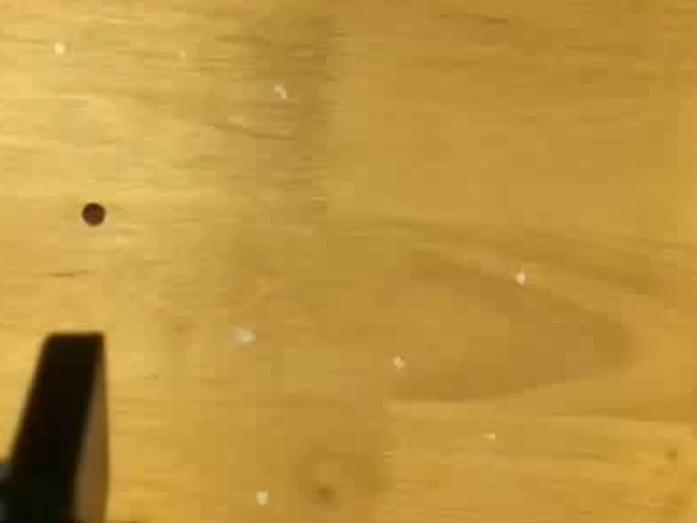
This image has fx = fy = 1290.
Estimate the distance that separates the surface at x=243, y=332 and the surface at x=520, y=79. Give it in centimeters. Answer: Around 14.5 cm.
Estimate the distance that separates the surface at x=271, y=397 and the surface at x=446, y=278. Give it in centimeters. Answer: Around 8.6 cm.
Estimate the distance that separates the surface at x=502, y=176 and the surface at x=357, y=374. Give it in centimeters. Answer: Around 9.8 cm.
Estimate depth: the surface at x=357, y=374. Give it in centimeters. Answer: I'd estimate 52.1 cm.
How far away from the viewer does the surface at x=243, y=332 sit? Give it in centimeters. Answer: Close to 51.3 cm.
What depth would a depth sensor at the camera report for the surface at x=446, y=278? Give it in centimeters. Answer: Roughly 51.2 cm.
